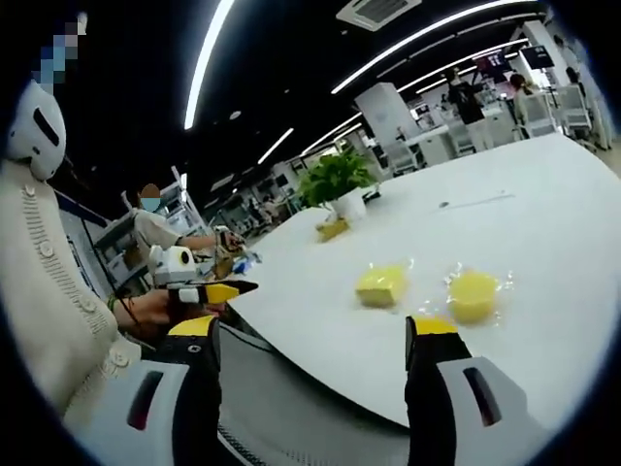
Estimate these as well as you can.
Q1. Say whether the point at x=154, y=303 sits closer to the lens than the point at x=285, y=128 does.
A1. Yes

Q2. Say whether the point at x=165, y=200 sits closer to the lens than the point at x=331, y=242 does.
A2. No

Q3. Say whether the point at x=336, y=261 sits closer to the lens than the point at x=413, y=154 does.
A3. Yes

